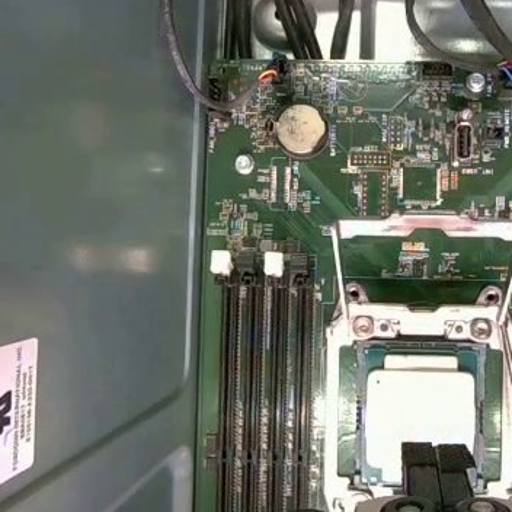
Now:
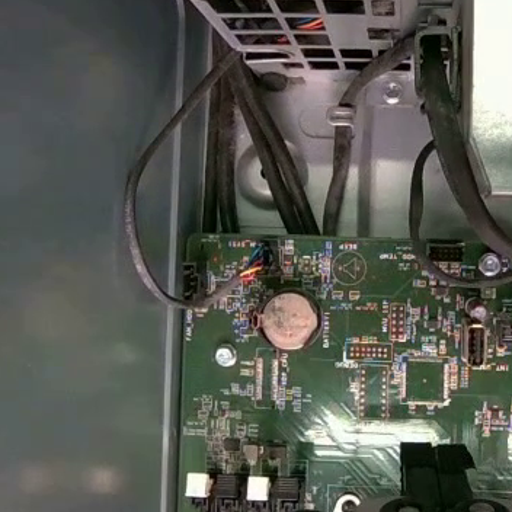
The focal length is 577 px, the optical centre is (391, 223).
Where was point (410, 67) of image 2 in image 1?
out of view
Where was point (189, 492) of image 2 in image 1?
[213, 269]
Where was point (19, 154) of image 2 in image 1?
out of view
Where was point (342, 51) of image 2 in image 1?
out of view
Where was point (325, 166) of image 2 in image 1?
[331, 12]
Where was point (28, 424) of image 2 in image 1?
[92, 122]
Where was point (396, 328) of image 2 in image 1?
[394, 138]
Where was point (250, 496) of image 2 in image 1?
[267, 270]
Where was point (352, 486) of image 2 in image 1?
[356, 277]
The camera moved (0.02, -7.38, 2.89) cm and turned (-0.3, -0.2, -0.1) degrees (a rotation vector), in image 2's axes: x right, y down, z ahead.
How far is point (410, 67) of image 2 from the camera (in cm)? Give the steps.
Match in image 1: out of view, so can't triangulate
Depth by eye ~ 21.5 cm
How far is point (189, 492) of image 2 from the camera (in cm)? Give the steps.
Match in image 1: (213, 269)
Lens distortion: small
Without the rotation = (213, 269) rotated by (0.3, 0.2, 0.1) degrees = (215, 266)
Shift in y = 266 - 492 = -226 px
Pixels from centre = 266 - 223 = 43 px
Depth = (focal length * move down - pixels from centre * move ahead) / shift = (577 * (-7.38) - 43 * 2.89) / (-226) = (-4258.26 - 124.27) / (-226) = -4382.53 / (-226) = 19.4 cm
